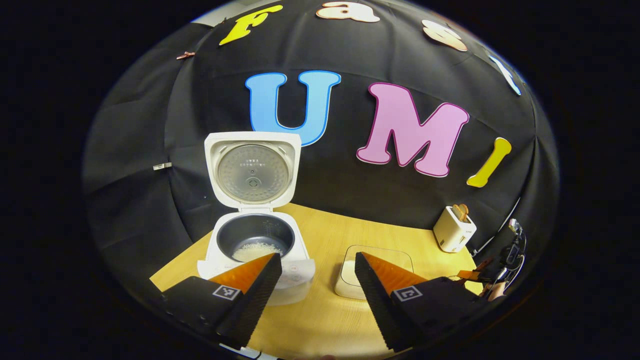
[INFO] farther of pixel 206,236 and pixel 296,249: Pixel 206,236
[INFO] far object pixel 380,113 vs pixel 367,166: Pixel 367,166
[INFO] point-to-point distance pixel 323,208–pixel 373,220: 0.245m
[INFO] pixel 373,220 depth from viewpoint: 0.695m
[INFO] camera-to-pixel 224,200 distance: 0.408m
